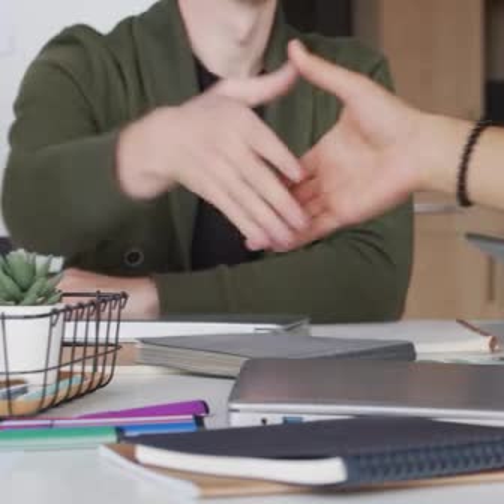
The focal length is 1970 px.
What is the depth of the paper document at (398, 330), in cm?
210.0
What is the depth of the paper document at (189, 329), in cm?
197.7
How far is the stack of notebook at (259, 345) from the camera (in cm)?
177.1
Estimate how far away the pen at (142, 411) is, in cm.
140.7
